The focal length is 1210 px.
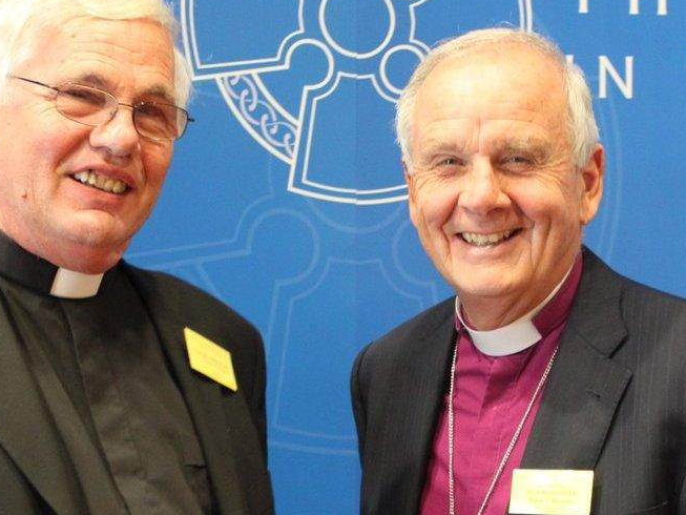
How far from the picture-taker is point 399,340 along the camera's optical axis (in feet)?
10.8

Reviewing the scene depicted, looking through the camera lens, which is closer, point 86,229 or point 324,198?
point 86,229

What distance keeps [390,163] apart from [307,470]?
1039 millimetres

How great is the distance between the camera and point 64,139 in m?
2.48

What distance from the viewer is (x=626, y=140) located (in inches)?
144

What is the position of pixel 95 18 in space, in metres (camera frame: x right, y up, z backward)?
(-0.52, 0.50, -2.52)

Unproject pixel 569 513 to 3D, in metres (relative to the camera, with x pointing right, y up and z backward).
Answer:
(0.48, -0.54, -2.59)

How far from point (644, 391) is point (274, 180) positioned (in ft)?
5.30

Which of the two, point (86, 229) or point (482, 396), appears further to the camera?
point (482, 396)

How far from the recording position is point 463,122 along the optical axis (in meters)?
2.74

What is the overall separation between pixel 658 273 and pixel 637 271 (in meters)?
0.06

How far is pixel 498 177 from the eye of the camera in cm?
276

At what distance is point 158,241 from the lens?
376 cm

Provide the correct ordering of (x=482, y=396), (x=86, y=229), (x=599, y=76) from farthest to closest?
(x=599, y=76)
(x=482, y=396)
(x=86, y=229)

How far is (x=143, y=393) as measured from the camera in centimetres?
268

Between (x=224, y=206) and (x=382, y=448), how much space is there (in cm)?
111

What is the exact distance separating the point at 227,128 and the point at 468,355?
48.3 inches

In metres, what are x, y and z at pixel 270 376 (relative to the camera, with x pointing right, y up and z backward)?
(-0.24, -0.39, -3.95)

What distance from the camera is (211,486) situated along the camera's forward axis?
268 centimetres

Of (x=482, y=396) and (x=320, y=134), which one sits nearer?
(x=482, y=396)

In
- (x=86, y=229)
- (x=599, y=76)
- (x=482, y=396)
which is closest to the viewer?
(x=86, y=229)

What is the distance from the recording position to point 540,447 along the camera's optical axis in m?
2.70

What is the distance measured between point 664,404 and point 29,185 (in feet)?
4.66
